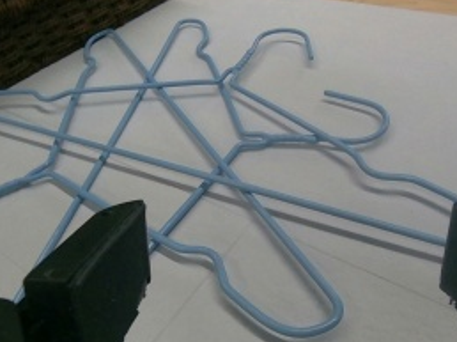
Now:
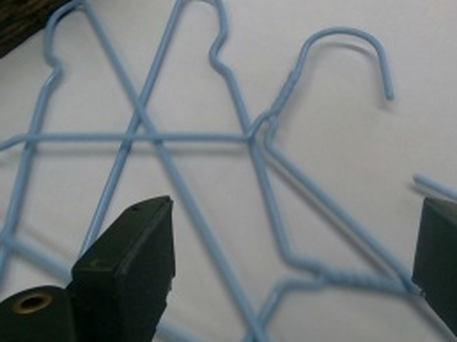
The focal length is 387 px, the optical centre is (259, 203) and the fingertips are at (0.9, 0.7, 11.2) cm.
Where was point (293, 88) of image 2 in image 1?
[250, 57]
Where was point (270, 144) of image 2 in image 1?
[233, 86]
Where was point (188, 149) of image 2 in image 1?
[180, 95]
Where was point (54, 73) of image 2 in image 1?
[90, 66]
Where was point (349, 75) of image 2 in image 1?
[287, 54]
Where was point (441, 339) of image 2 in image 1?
[340, 165]
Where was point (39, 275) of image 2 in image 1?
[79, 160]
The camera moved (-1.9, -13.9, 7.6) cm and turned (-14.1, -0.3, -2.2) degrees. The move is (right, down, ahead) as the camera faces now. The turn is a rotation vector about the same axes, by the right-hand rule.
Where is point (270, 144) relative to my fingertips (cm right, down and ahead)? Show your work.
Match in image 1: (233, 86)
Lens distortion: small
Without the rotation = (233, 86) rotated by (14.1, 0.3, 2.2) degrees = (239, -30)
Parallax in y = -30 - 144 = -174 px
Pixels from centre = -30 - 203 = -233 px
Depth = (focal length * move down - pixels from centre * move ahead) / parallax = (387 * (-13.9) - (-233) * 7.6) / (-174) = (-5379.3 - (-1770.8)) / (-174) = -3608.5 / (-174) = 20.7 cm
Right of the camera = (x - centre x) * depth / focal length = (270 - 259) * 20.7 / 387 = 0.6 cm
Down from the camera = (y - centre y) * depth / focal length = (144 - 203) * 20.7 / 387 = -3.2 cm
Offset = (right, down, depth) - fingertips = (0.6, -3.2, 20.7) - (0.9, 0.7, 11.2) = (-0.3, -3.9, 9.5) cm
Is that point where the fingertips would close? no
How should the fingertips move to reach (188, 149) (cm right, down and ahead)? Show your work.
Match in image 1: (180, 95)
Lens distortion: small
Without the rotation = (180, 95) rotated by (14.1, 0.3, 2.2) degrees = (180, -21)
Parallax in y = -21 - 149 = -170 px
Pixels from centre = -21 - 203 = -224 px
Depth = (focal length * move down - pixels from centre * move ahead) / parallax = (387 * (-13.9) - (-224) * 7.6) / (-170) = (-5379.3 - (-1702.4)) / (-170) = -3676.9 / (-170) = 21.6 cm
Right of the camera = (x - centre x) * depth / focal length = (188 - 259) * 21.6 / 387 = -4.0 cm
Down from the camera = (y - centre y) * depth / focal length = (149 - 203) * 21.6 / 387 = -3.0 cm
Offset = (right, down, depth) - fingertips = (-4.0, -3.0, 21.6) - (0.9, 0.7, 11.2) = (-4.9, -3.7, 10.4) cm
Is that point where the fingertips would close? no
